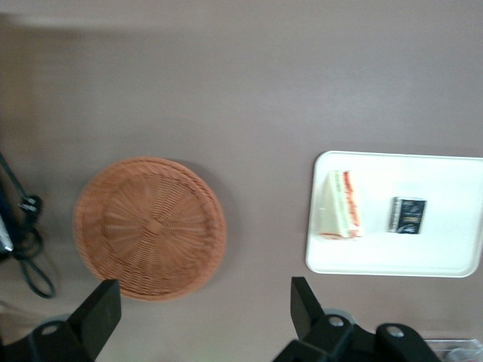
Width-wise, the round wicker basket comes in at 29 centimetres.
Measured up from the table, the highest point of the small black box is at 3 centimetres.
